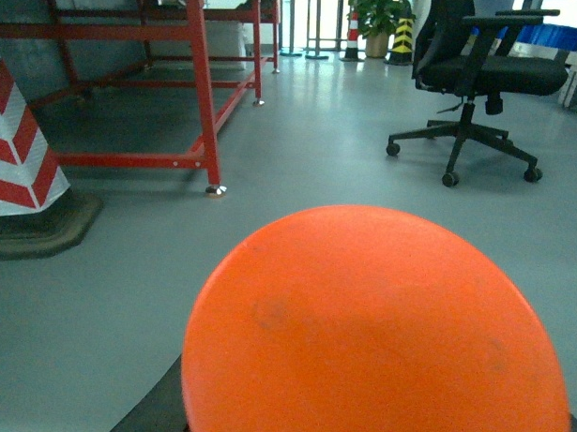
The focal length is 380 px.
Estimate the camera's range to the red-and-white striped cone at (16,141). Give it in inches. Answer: About 41.1 in
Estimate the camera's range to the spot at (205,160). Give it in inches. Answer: About 53.4 in
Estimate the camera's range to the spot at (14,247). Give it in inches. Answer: About 42.3 in
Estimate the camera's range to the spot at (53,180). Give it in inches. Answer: About 46.2 in
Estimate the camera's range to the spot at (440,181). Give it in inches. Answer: About 61.5 in
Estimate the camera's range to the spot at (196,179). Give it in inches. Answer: About 61.4 in
